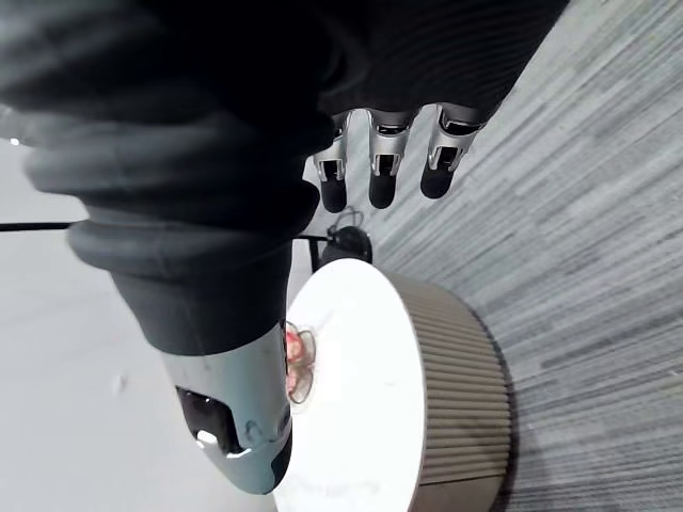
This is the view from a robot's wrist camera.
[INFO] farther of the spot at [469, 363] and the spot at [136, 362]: The spot at [136, 362]
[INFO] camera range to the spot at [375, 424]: 55.4 centimeters
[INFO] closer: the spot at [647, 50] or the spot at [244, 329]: The spot at [244, 329]
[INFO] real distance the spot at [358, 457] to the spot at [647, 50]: 92.4 centimeters
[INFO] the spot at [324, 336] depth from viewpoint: 74.2 centimeters
